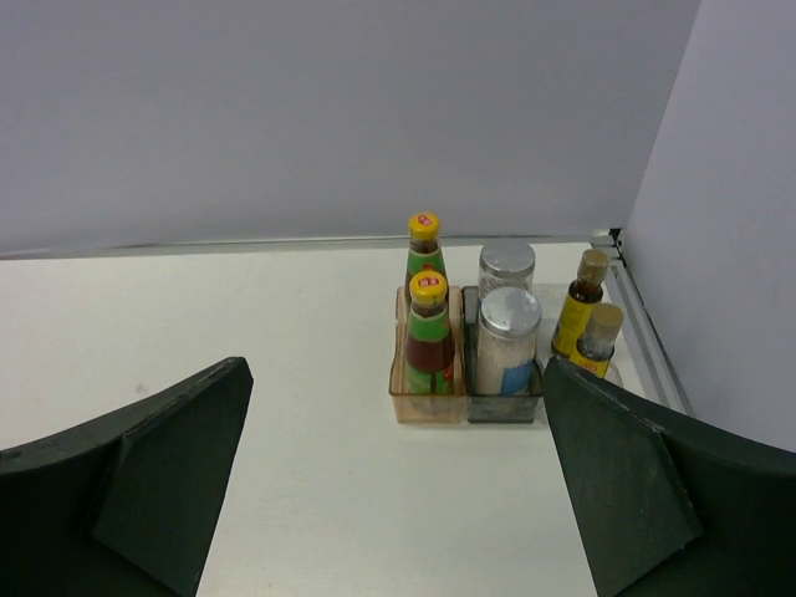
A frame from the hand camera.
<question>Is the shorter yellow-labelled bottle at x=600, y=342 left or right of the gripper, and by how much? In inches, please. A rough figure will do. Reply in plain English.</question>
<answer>Taken left-right from the claw, the shorter yellow-labelled bottle at x=600, y=342 is located 8in right.</answer>
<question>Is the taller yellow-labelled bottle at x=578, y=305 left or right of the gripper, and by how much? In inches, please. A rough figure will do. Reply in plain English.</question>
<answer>Taken left-right from the claw, the taller yellow-labelled bottle at x=578, y=305 is located 8in right.</answer>
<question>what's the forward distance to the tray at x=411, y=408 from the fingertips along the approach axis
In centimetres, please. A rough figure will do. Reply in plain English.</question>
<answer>Depth-wise, along the approach, the tray at x=411, y=408 lies in front of the fingers by 17cm.</answer>
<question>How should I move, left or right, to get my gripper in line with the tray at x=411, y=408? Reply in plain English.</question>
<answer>To bring the tool in line with the tray at x=411, y=408, nudge it right.</answer>
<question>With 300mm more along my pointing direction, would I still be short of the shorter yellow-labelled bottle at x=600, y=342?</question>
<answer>no</answer>
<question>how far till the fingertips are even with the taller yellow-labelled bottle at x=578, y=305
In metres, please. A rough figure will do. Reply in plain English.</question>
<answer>Along the gripper's pointing direction, the taller yellow-labelled bottle at x=578, y=305 lies ahead of the fingertips by 0.26m.</answer>
